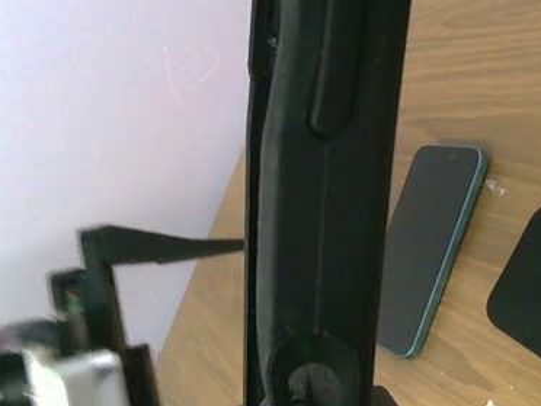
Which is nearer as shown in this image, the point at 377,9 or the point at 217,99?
the point at 377,9

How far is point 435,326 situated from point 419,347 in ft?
0.055

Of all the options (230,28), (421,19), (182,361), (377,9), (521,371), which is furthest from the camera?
(230,28)

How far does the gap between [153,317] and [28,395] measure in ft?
1.754

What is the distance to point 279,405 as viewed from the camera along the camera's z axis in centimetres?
6.2

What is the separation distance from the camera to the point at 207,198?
0.824m

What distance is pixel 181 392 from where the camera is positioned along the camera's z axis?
65.8 cm

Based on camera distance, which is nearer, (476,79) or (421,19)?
(476,79)

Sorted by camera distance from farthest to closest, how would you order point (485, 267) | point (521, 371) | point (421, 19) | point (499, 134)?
point (421, 19) → point (499, 134) → point (485, 267) → point (521, 371)

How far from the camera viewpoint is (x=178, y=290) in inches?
32.42

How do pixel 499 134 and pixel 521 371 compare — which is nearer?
pixel 521 371

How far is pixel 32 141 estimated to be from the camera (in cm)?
72.9

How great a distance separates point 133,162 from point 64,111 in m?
0.103

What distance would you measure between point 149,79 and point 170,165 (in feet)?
0.381

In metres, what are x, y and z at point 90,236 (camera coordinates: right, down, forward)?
(-0.088, 0.017, 0.289)

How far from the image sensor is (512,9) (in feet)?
1.308

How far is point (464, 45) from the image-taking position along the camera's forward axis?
16.97 inches

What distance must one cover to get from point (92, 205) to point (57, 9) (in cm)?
24.3

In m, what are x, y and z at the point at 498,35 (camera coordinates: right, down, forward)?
(0.165, -0.121, 0.401)

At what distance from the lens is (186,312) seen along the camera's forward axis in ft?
2.403

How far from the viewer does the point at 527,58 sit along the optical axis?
367 mm

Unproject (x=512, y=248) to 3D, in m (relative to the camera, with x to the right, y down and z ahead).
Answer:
(0.142, 0.026, 0.320)

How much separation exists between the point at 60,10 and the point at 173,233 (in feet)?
1.029
